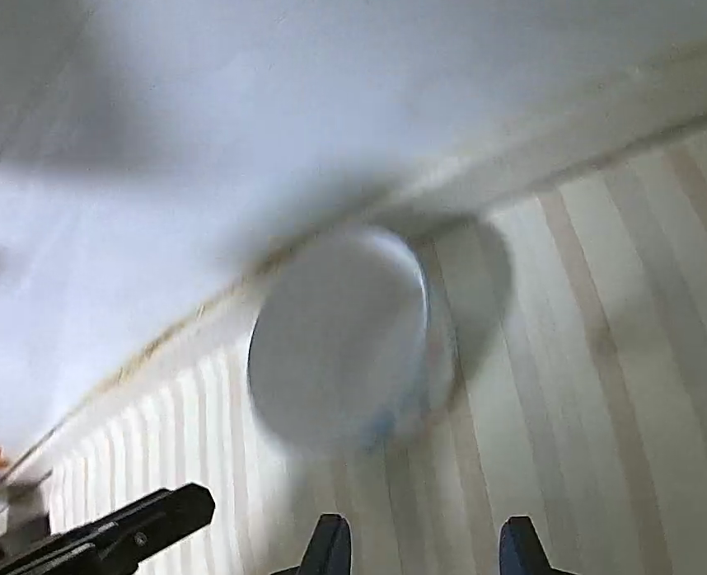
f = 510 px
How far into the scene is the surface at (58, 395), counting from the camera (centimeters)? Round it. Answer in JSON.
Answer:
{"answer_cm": 50}
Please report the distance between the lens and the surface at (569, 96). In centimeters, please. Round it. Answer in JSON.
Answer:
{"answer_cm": 26}
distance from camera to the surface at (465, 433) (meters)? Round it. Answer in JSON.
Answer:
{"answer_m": 0.26}
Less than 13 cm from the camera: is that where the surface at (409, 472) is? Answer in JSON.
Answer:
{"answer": false}
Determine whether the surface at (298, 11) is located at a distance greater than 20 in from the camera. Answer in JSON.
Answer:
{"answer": false}
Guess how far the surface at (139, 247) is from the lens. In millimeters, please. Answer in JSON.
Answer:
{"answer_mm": 330}
